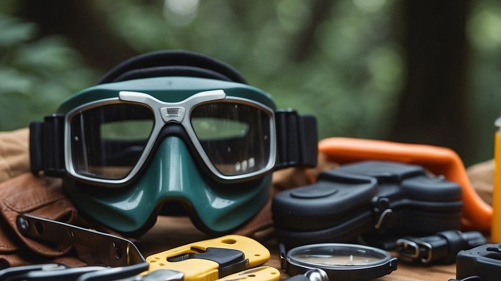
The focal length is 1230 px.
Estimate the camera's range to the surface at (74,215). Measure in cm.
88.5 centimeters, roughly.
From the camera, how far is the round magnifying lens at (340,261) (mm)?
Roughly 832 millimeters.
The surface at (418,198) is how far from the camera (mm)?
I'd estimate 896 millimeters.
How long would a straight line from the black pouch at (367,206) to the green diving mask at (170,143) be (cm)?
Looks like 14.9 centimeters.
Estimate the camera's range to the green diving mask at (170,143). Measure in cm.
Approximately 84.5 centimeters.
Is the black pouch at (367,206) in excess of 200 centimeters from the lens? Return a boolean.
false
